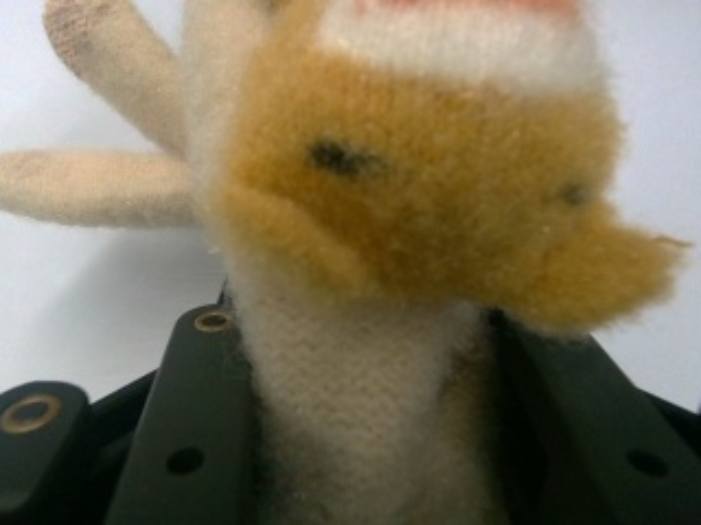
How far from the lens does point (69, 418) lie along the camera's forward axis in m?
0.06

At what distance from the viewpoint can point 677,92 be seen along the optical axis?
178 millimetres

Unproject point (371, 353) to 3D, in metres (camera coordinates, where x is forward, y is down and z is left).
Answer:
(0.065, 0.012, -0.003)

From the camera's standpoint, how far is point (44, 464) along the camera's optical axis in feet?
0.17

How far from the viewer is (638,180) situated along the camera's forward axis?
0.17 m

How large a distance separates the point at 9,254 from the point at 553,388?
16.6 centimetres

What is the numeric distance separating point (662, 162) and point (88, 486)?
0.19m

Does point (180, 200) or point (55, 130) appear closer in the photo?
point (180, 200)

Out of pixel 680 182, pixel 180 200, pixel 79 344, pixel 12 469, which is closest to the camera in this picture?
pixel 12 469

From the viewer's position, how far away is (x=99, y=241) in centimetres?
15.4

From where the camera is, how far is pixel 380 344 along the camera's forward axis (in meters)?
0.07

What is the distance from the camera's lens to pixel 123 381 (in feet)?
0.47

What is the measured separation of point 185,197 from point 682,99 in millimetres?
179

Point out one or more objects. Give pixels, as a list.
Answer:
- plush glove (406, 187)

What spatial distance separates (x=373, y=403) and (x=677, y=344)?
0.14 metres

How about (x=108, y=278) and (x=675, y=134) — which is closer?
(x=108, y=278)

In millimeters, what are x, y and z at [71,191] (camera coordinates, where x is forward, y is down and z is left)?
(95, -15, 58)

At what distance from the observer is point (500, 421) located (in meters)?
0.08
